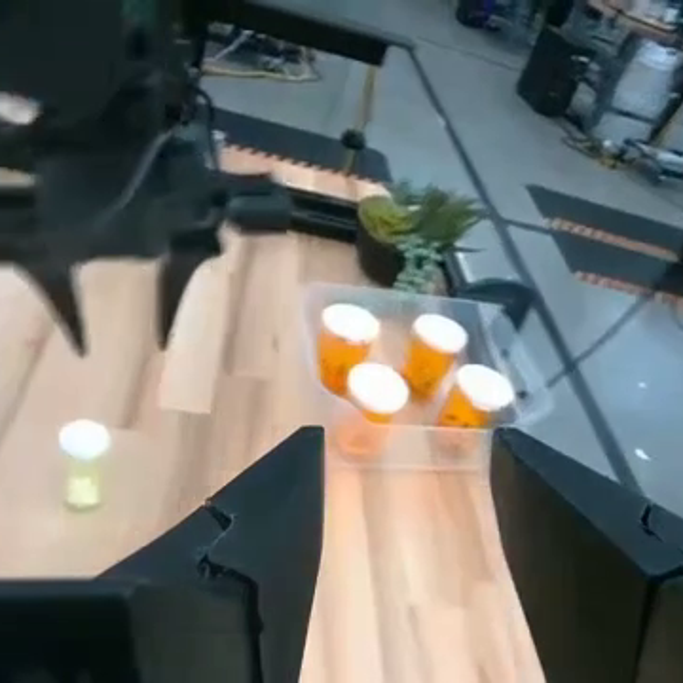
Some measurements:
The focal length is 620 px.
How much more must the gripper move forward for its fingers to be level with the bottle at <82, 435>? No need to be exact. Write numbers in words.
Nine inches
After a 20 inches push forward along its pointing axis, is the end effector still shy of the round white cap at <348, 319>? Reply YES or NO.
NO
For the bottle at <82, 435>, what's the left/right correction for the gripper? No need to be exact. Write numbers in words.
Seven inches left
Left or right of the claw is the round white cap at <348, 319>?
Left
